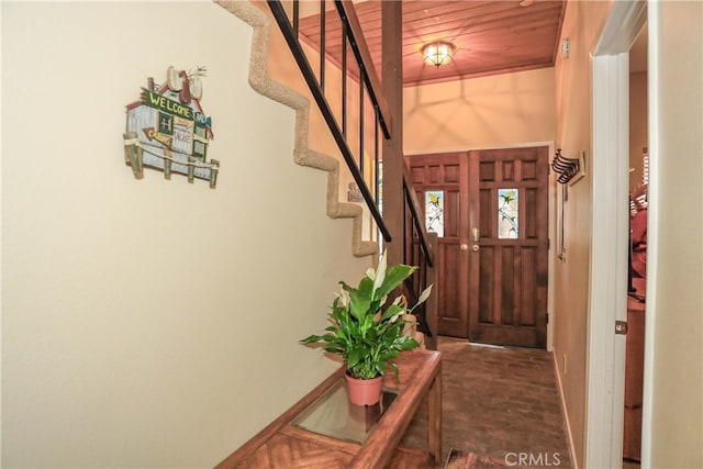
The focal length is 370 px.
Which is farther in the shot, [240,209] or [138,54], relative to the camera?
[240,209]

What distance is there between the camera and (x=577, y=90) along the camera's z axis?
6.89 feet

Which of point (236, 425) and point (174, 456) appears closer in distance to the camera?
point (174, 456)

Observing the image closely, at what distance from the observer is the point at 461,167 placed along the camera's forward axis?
4168 mm

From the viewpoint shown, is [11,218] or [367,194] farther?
[367,194]

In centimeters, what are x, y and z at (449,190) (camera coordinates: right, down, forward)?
(112, -50, 425)

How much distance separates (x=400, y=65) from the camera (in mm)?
2053

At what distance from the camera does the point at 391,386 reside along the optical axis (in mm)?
1535

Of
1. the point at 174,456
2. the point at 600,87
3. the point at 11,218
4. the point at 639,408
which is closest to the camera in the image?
the point at 11,218

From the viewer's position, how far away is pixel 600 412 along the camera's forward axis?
154 centimetres

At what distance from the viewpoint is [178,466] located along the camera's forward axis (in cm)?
102

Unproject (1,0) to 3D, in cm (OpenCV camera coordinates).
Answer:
(-63, -42, 67)

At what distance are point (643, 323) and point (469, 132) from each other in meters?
2.75

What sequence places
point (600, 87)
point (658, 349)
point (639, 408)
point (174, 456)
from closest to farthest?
point (658, 349)
point (174, 456)
point (600, 87)
point (639, 408)

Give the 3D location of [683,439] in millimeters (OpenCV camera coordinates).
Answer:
(605, 374, 678)

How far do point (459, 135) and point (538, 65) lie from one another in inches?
40.3

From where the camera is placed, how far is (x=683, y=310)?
2.30 feet

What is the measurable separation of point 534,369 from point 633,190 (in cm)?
172

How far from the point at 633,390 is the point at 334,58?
11.8 feet

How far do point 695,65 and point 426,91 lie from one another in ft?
13.0

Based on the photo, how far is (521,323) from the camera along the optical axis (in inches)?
157

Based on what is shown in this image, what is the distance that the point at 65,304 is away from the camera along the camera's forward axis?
2.53 feet

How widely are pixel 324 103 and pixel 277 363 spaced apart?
99 cm
